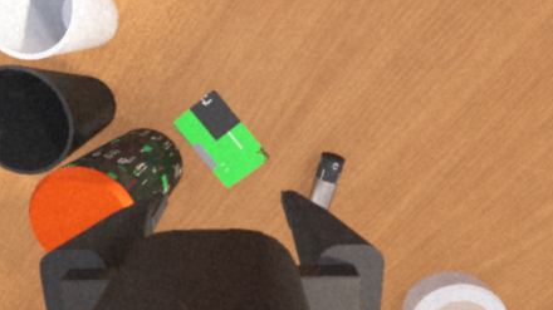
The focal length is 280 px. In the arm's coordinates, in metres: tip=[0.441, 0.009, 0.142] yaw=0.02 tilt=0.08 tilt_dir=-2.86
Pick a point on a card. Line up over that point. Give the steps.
Card: pixel (220, 138)
Going straight down, the gripper lands at: (240, 140)
Offset right in the image: about -0.019 m
Offset up in the image: about 0.001 m
Image right, in the arm's axes = (cos(yaw), sin(yaw)) = (cos(0.02), sin(0.02)) = (1.000, 0.020)
Image up, in the arm's axes = (-sin(yaw), cos(yaw)) = (-0.020, 1.000)
Move = offset right * image right + offset up * image up = -0.019 * (1.000, 0.020) + 0.001 * (-0.020, 1.000) = (-0.019, 0.001) m
New position = tip + move = (0.441, 0.009) + (-0.019, 0.001) = (0.422, 0.010) m
Length of the move = sqrt((-0.019)^2 + 0.001^2) = 0.019 m
Lined up to begin with (within 0.02 m)? 0.019 < 0.02, so yes
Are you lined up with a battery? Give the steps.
Battery: pixel (327, 178)
Going straight down, the gripper lands at: (240, 140)
Offset right in the image: about 0.079 m
Offset up in the image: about -0.030 m
Image right, in the arm's axes = (cos(yaw), sin(yaw)) = (cos(0.02), sin(0.02)) = (1.000, 0.020)
Image up, in the arm's axes = (-sin(yaw), cos(yaw)) = (-0.020, 1.000)
Move = offset right * image right + offset up * image up = 0.079 * (1.000, 0.020) + (-0.030) * (-0.020, 1.000) = (0.080, -0.028) m
New position = tip + move = (0.441, 0.009) + (0.080, -0.028) = (0.521, -0.019) m
Length of the move = sqrt(0.080^2 + (-0.028)^2) = 0.085 m
Lined up (within 0.02 m)? 0.085 >= 0.02, so no
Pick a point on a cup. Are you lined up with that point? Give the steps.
Cup: pixel (35, 116)
Going straight down, the gripper lands at: (240, 140)
Offset right in the image: about -0.178 m
Offset up in the image: about 0.031 m
Image right, in the arm's axes = (cos(yaw), sin(yaw)) = (cos(0.02), sin(0.02)) = (1.000, 0.020)
Image up, in the arm's axes = (-sin(yaw), cos(yaw)) = (-0.020, 1.000)
Move = offset right * image right + offset up * image up = -0.178 * (1.000, 0.020) + 0.031 * (-0.020, 1.000) = (-0.179, 0.027) m
New position = tip + move = (0.441, 0.009) + (-0.179, 0.027) = (0.262, 0.036) m
Length of the move = sqrt((-0.179)^2 + 0.027^2) = 0.181 m
Lined up (within 0.02 m)? 0.181 >= 0.02, so no
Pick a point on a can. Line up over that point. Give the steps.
Can: pixel (103, 185)
Going straight down, the gripper lands at: (240, 140)
Offset right in the image: about -0.075 m
Offset up in the image: about 0.002 m
Image right, in the arm's axes = (cos(yaw), sin(yaw)) = (cos(0.02), sin(0.02)) = (1.000, 0.020)
Image up, in the arm's axes = (-sin(yaw), cos(yaw)) = (-0.020, 1.000)
Move = offset right * image right + offset up * image up = -0.075 * (1.000, 0.020) + 0.002 * (-0.020, 1.000) = (-0.075, 0.001) m
New position = tip + move = (0.441, 0.009) + (-0.075, 0.001) = (0.366, 0.010) m
Length of the move = sqrt((-0.075)^2 + 0.001^2) = 0.075 m
Lined up to begin with (within 0.02 m)? 0.075 >= 0.02, so no
